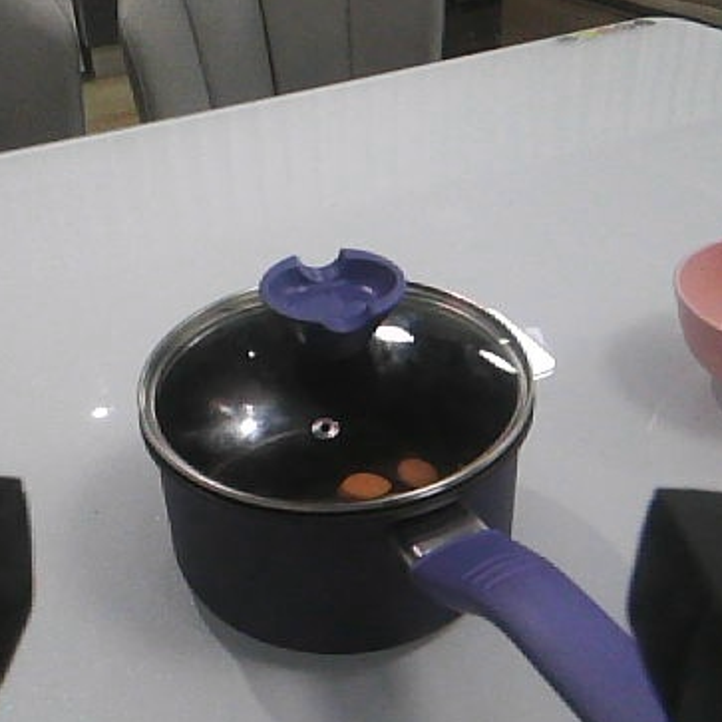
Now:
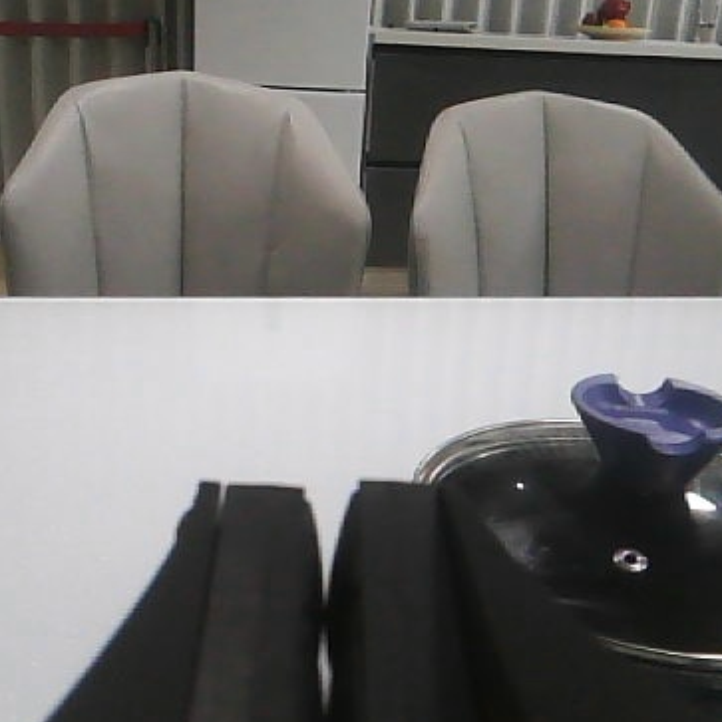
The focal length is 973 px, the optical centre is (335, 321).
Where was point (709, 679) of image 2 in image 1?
[396, 513]
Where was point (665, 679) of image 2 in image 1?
[361, 525]
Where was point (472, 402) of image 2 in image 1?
[205, 238]
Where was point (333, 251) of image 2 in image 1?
[44, 72]
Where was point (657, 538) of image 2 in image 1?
[350, 394]
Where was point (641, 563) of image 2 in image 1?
[334, 429]
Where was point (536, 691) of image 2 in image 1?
on the gripper
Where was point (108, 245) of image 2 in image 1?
out of view
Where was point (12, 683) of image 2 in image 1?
out of view
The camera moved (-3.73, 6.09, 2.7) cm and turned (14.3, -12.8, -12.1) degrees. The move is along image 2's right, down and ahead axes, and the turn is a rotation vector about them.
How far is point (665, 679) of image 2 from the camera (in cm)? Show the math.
Match in image 1: (361, 525)
Lens distortion: small
With the camera's turn undone = (361, 525) rotated by (-14.3, 12.8, 12.1) degrees = (518, 833)
Disparity in y = 833 - 679 = 154 px
Pixels from centre = 833 - 321 = 512 px
Depth = (focal length · move down - pixels from centre · move ahead) / disparity = (973 · 6.09 - 512 · 2.7) / 154 = (5925.57 - 1382.4) / 154 = 4543.17 / 154 = 29.5 cm
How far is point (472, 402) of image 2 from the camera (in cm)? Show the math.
Match in image 1: (205, 238)
Lens distortion: small
With the camera's turn undone = (205, 238) rotated by (-14.3, 12.8, 12.1) degrees = (417, 479)
Disparity in y = 479 - 402 = 77 px
Pixels from centre = 479 - 321 = 158 px
Depth = (focal length · move down - pixels from centre · move ahead) / disparity = (973 · 6.09 - 158 · 2.7) / 77 = (5925.57 - 426.6) / 77 = 5498.97 / 77 = 71.4 cm
